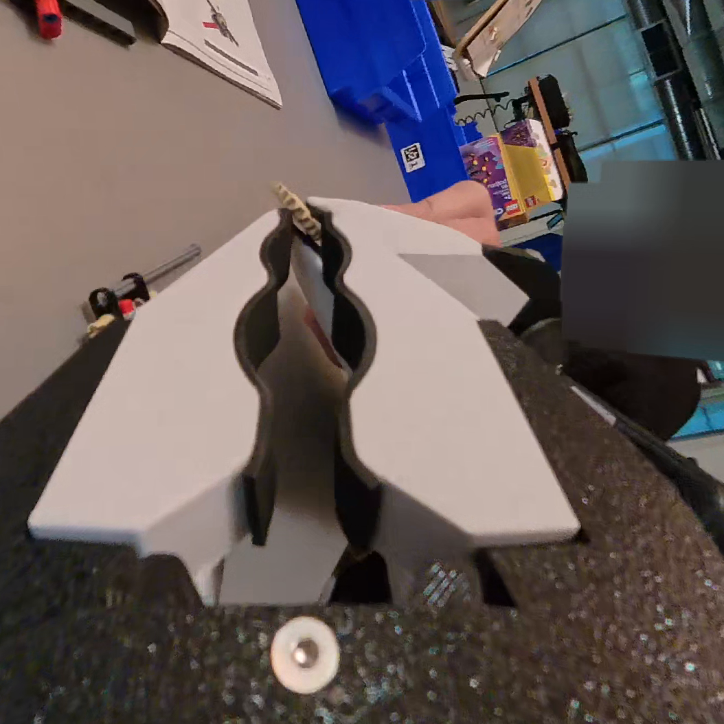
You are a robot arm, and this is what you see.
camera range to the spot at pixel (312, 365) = 32.5 cm
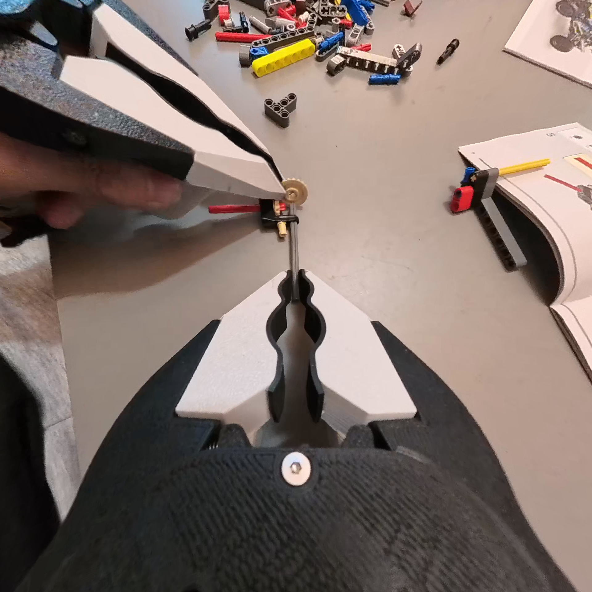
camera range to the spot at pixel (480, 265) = 16.1 cm
